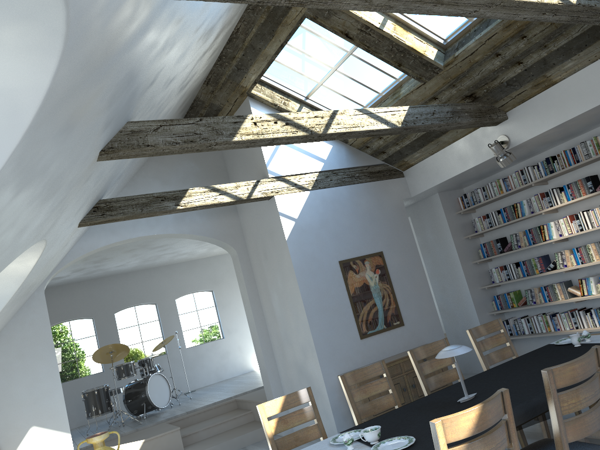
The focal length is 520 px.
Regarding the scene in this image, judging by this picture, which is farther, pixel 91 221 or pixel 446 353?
pixel 91 221

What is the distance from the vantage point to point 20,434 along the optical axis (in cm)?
586

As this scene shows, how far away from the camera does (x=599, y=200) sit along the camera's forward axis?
21.0ft

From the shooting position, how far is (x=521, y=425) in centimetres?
291

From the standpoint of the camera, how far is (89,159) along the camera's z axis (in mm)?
3727

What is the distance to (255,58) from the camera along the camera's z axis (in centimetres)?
618

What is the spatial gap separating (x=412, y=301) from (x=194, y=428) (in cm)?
382

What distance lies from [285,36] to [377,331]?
12.5 feet

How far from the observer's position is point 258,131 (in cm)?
450

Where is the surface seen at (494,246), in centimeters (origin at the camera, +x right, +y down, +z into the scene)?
(287, 32, 765)

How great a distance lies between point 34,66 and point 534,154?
21.4ft

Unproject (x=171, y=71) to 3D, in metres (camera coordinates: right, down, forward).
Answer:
(-1.04, -1.24, 4.21)

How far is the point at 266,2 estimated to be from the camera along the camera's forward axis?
8.51ft

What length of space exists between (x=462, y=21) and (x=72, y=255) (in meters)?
5.36

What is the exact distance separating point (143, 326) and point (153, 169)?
18.4 feet

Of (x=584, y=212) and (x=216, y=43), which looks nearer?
(x=216, y=43)

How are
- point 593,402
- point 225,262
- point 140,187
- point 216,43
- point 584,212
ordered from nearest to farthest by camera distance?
point 593,402, point 216,43, point 584,212, point 140,187, point 225,262

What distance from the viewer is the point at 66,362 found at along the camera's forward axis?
10936 mm

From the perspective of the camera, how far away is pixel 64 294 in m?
11.2

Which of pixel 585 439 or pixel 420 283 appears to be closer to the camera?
pixel 585 439

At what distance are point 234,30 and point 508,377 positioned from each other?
176 inches

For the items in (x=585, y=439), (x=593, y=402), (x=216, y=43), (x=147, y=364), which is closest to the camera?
(x=593, y=402)

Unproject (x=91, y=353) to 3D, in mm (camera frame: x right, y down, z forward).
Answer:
(-4499, 2770, 11191)
